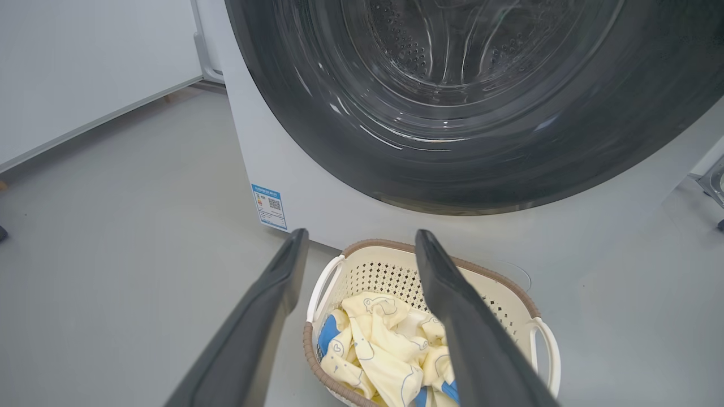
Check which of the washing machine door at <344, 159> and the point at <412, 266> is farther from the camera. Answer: It's the point at <412, 266>.
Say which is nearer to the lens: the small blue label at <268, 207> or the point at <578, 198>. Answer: I'd say the point at <578, 198>.
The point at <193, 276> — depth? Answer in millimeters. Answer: About 540 mm.
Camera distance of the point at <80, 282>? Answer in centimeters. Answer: 51.4 cm.
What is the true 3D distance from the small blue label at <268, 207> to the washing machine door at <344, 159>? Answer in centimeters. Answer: ~26.3 cm
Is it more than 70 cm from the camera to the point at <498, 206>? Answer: No.
